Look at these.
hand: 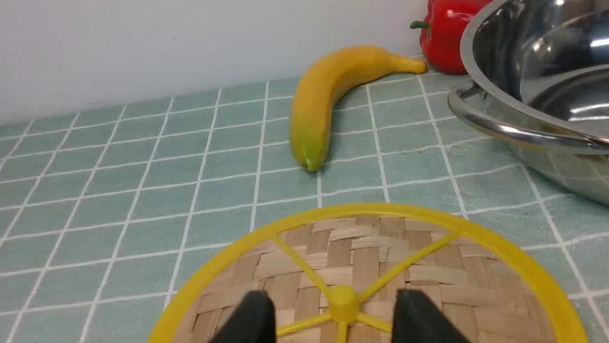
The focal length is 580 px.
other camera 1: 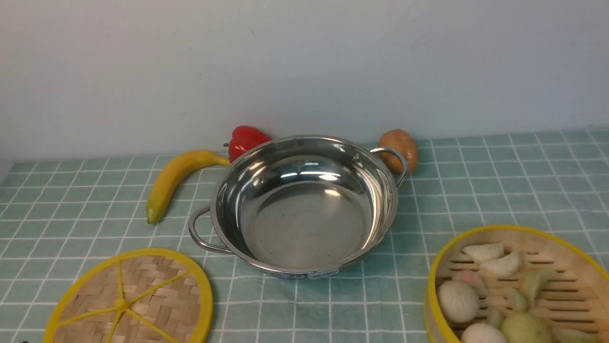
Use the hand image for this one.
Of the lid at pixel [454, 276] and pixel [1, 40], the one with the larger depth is pixel [1, 40].
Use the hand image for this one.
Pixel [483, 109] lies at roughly 14.5 in from the camera.
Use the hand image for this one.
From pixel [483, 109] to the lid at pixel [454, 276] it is 5.0 in.
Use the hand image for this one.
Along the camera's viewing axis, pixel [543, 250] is 13.0 in out.
